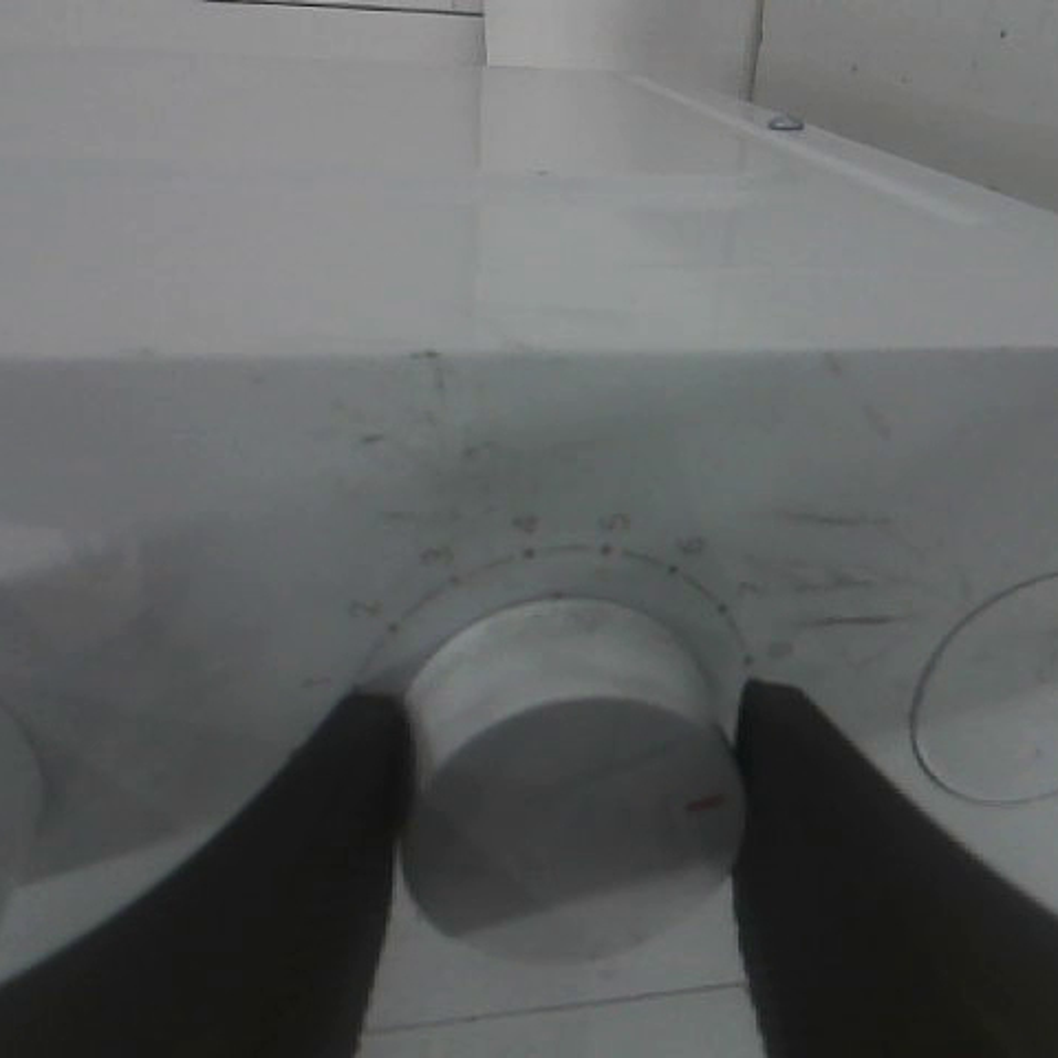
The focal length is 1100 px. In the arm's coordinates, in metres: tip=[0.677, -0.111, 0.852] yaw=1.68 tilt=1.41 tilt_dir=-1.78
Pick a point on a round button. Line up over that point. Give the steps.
Round button: at (1041, 688)
Spot straight below the gripper: (562, 772)
Gap right in the image ~ -0.011 m (measured in the arm's xy plane; from this camera angle, the point appears right of the landing spot)
Gap up in the image ~ 0.005 m
Image right, in the arm's axes = (cos(yaw), sin(yaw)) = (cos(1.68), sin(1.68)) = (-0.109, 0.994)
Image up, in the arm's axes = (-sin(yaw), cos(yaw)) = (-0.994, -0.109)
Move = gap right * image right + gap up * image up = -0.011 * (-0.109, 0.994) + 0.005 * (-0.994, -0.109) = (-0.004, -0.011) m
Target = tip + move = (0.677, -0.111) + (-0.004, -0.011) = (0.673, -0.122) m
Distance to move = sqrt((-0.004)**2 + (-0.011)**2) = 0.012 m
Already lined up (within 0.02 m)? 0.012 < 0.02, so yes
